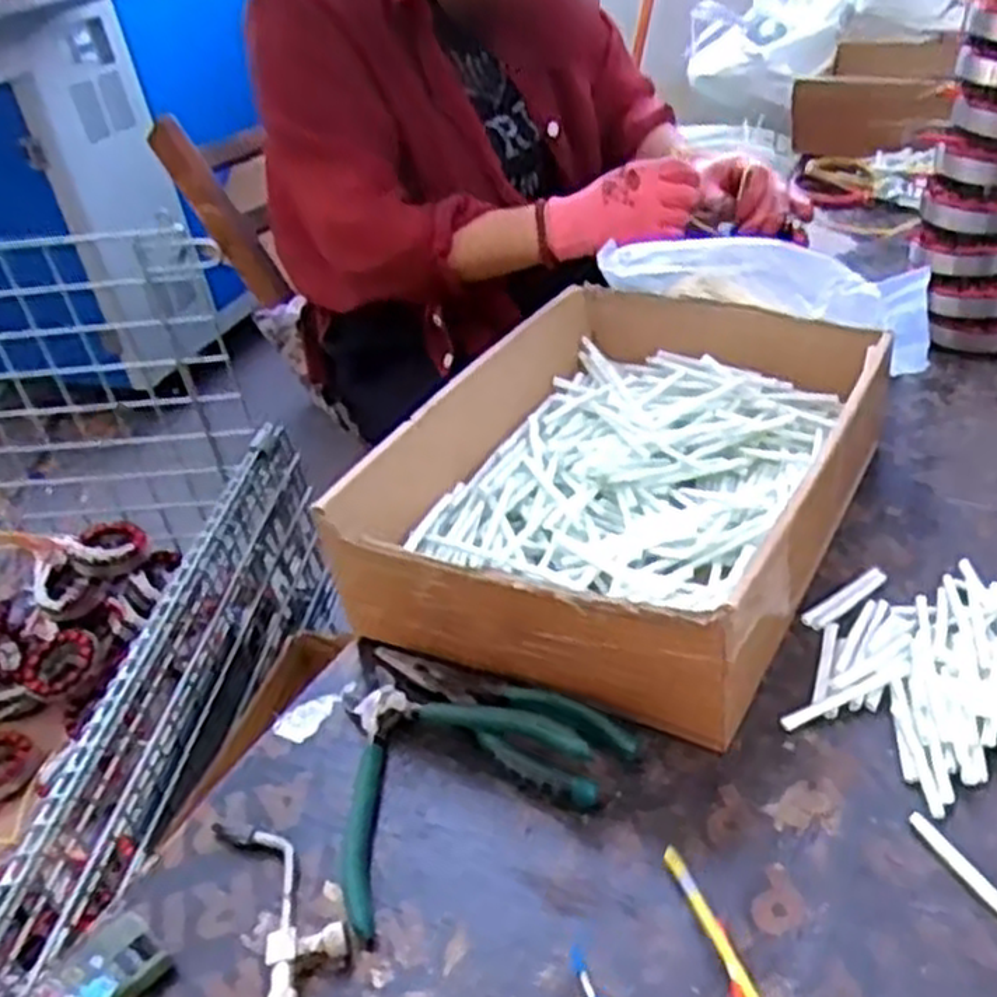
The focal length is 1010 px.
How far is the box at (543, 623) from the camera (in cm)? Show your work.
Edge pixels: (322, 497), (782, 642)
Real size ≈ 30.2 cm
Size in the image = √((782 - 322)² + (642 - 497)²) = 482 px
Distance from the camera = focal length × real size / size in the image = 1010 × 30.2 / 482 = 63.3 cm
